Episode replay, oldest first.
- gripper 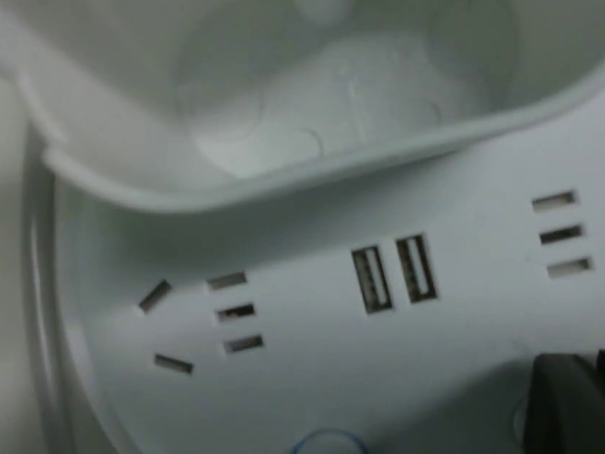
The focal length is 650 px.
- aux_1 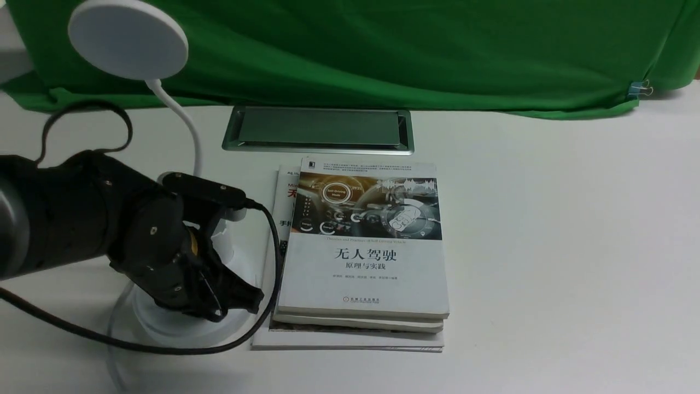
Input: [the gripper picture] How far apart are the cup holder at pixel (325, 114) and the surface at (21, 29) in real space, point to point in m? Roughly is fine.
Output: ~0.06 m
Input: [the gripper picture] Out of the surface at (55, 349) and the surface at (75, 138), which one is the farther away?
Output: I'd go with the surface at (55, 349).
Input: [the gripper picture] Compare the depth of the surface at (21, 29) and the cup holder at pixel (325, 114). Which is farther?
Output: the cup holder at pixel (325, 114)
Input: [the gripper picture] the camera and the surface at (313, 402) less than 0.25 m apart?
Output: Yep.
